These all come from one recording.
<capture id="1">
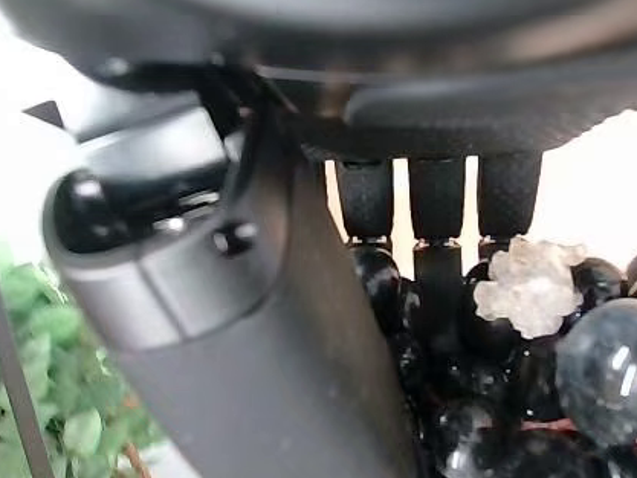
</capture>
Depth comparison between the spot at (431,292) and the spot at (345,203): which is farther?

the spot at (345,203)

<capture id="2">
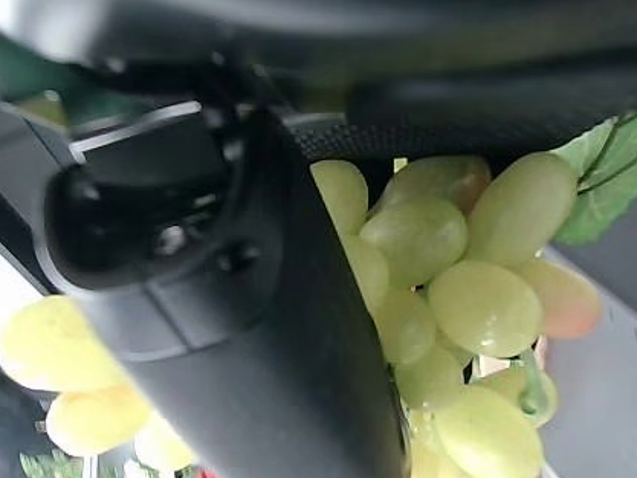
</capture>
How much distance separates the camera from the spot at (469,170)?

4.1 in

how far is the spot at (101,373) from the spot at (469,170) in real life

3.5 in

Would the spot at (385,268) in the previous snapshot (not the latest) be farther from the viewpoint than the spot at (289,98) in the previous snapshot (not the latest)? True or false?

true

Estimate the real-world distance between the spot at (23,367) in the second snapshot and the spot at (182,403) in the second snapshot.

1.8 in

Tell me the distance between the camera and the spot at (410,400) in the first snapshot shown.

3.8 in

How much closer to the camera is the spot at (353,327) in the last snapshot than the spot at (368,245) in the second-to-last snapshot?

2.3 in

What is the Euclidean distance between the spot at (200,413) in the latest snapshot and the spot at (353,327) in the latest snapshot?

1.0 in

